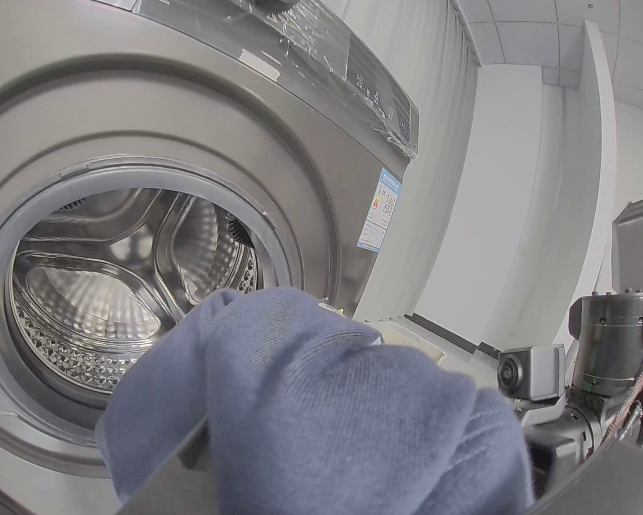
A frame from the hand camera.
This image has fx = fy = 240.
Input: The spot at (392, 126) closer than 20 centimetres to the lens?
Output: no
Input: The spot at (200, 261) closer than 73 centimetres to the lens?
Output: yes
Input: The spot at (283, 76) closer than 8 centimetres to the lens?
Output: no
